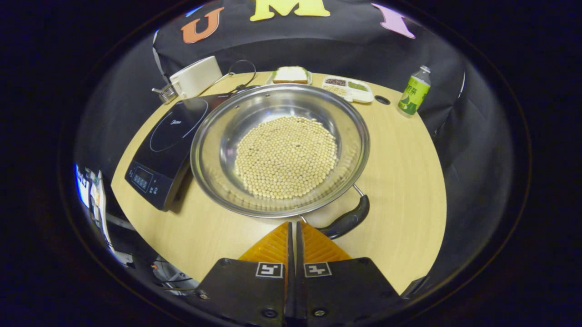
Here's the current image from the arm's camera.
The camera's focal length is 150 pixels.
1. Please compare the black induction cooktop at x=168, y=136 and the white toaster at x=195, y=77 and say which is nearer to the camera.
That would be the black induction cooktop.
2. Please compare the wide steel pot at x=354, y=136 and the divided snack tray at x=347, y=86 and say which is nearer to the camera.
That would be the wide steel pot.
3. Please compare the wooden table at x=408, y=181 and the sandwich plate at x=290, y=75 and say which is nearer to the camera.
That would be the wooden table.
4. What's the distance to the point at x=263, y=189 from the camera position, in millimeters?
Somewhere near 202 millimeters.
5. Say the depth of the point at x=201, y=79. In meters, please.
The point at x=201, y=79 sits about 0.396 meters away.
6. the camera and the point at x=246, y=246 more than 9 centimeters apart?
Yes
